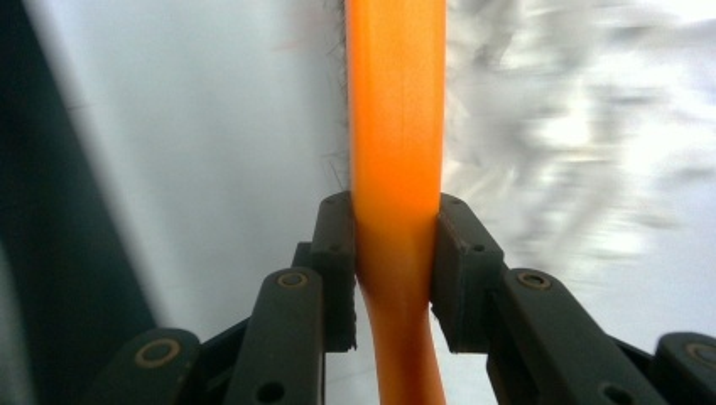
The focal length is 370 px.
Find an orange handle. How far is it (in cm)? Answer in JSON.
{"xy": [395, 27], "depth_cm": 7.8}
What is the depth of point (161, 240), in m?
0.16
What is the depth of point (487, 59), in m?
0.15
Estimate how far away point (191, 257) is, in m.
0.17
